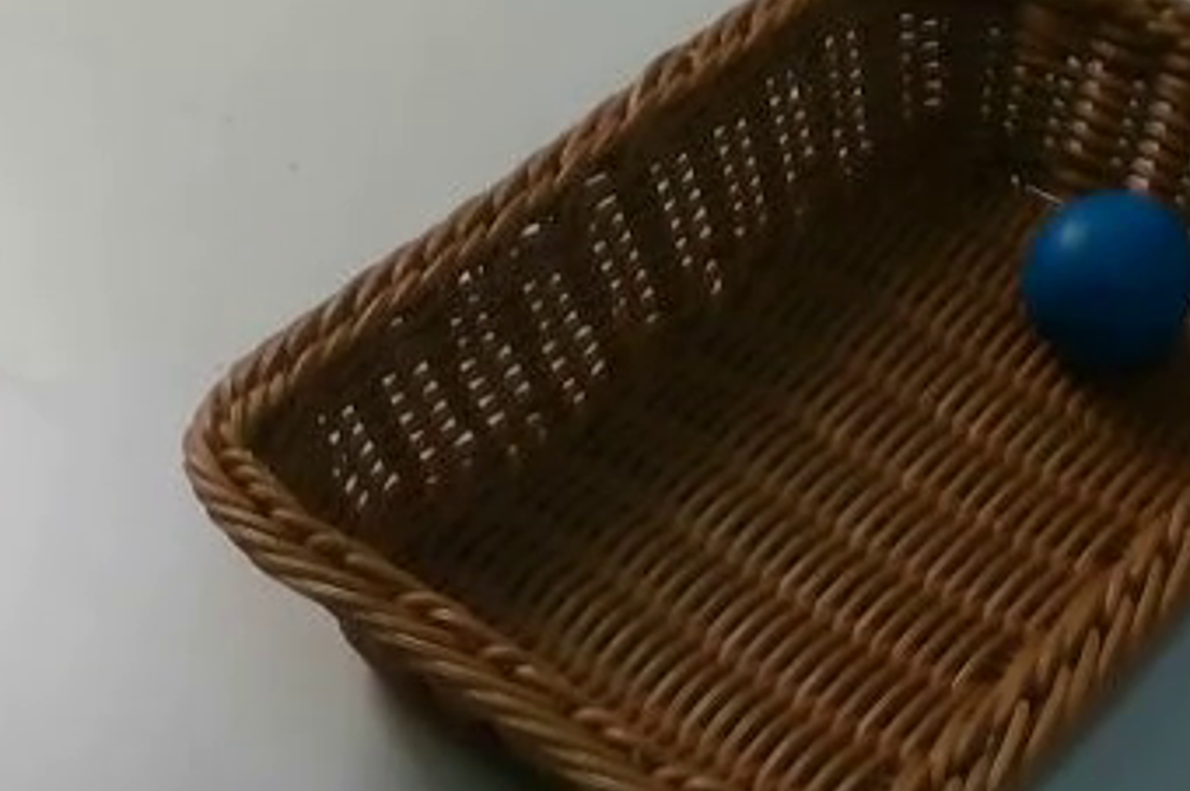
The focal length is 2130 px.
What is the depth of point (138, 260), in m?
0.60
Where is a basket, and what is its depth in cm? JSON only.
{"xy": [691, 467], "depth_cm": 54.2}
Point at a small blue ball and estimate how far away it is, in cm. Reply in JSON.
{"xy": [1111, 274], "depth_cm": 53.8}
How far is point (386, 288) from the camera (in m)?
0.50
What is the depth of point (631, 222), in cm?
54.9
